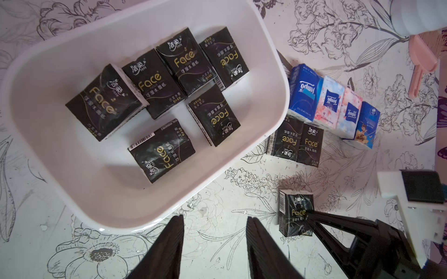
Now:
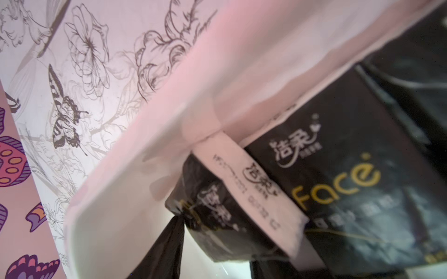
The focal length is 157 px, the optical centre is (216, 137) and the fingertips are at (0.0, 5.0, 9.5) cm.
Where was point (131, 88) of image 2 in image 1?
[27, 27]
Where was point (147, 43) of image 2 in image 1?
[55, 7]
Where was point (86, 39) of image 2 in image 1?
out of view
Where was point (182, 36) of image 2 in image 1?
[86, 16]
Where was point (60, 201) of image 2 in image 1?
out of view
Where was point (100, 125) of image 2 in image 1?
out of view
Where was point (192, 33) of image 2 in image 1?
[93, 18]
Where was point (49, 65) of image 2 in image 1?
out of view
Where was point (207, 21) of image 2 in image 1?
[102, 16]
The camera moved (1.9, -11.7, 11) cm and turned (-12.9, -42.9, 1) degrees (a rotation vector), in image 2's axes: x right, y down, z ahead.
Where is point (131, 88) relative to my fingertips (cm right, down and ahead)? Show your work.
Match in image 1: (27, 27)
Lens distortion: small, but non-square pixels can throw off triangulation
Depth by eye ≈ 11.6 cm
Right of the camera ≈ -6.3 cm
Down from the camera ≈ -3.3 cm
From the fingertips = (right, down, depth) - fingertips = (-6.3, -3.3, 11.6) - (0.0, 5.0, 9.5) = (-6.3, -8.3, 2.1) cm
If I closed now, would that point be between the fingertips? no
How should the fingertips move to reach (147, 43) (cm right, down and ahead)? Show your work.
Match in image 1: (55, 7)
Lens distortion: small
With the camera's turn undone = (55, 7) rotated by (12.9, 42.9, -1) degrees = (196, 0)
Disparity in x = 196 - 147 = 49 px
Pixels from centre = 196 - 216 = -20 px
Depth = (focal length × move right - pixels from centre × move ahead) / disparity = (157 × 1.9 - (-20) × 11) / 49 = (298.3 - (-220)) / 49 = 518.3 / 49 = 10.6 cm
Right of the camera ≈ -4.6 cm
Down from the camera ≈ -5.9 cm
From the fingertips = (right, down, depth) - fingertips = (-4.6, -5.9, 10.6) - (0.0, 5.0, 9.5) = (-4.6, -10.9, 1.1) cm
If I closed now, would that point be between the fingertips? no
